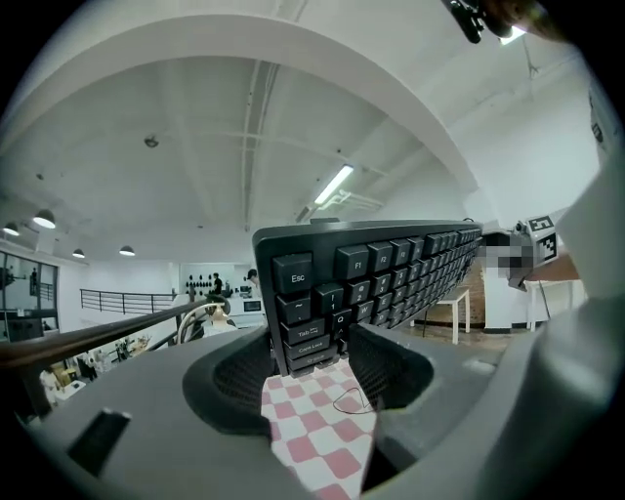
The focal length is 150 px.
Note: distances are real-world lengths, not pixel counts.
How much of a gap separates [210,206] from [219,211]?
15.04 inches

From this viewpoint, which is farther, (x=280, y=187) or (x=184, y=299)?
(x=184, y=299)

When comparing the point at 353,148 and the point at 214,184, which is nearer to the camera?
the point at 353,148

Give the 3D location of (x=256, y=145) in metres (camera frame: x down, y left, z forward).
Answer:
(-1.805, 0.956, 2.116)

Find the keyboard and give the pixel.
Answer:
[371, 272]

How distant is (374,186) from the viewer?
3187 millimetres

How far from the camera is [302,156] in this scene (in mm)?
2576

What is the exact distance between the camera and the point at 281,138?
6.654 feet

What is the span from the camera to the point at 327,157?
8.587ft

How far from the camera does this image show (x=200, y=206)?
3.548 metres

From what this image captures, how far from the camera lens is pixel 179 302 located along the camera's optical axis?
13.832ft

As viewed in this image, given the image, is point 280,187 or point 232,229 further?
point 232,229

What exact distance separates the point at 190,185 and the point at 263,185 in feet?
5.775

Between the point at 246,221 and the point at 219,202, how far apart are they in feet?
4.326

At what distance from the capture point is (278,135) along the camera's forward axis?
2016 millimetres

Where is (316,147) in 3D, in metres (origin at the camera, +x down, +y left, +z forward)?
(-1.812, -0.074, 2.267)

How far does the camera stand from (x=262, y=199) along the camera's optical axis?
385.6cm

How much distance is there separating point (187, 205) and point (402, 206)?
556.4cm
